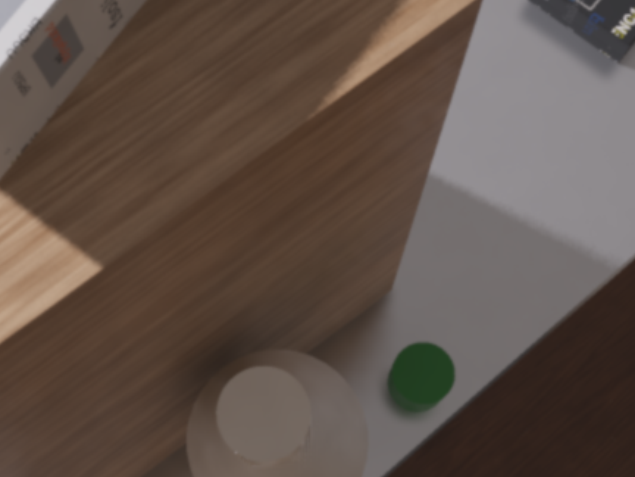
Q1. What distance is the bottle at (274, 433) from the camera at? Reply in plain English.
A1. In camera coordinates, the bottle at (274, 433) has a depth of 34.5 cm.

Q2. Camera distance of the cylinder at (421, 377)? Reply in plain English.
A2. The camera sees the cylinder at (421, 377) at a depth of 60.8 cm.

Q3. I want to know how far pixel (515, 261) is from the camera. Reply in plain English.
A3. The distance from the camera to pixel (515, 261) is 66.8 cm.

